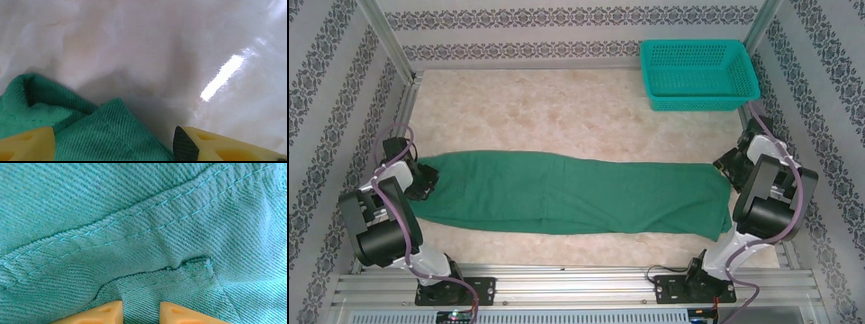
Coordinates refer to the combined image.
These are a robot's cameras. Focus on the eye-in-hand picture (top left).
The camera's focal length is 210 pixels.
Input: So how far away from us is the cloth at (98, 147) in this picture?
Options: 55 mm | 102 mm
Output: 102 mm
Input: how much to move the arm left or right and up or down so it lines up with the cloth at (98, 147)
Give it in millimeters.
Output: Left by 8 mm / down by 11 mm
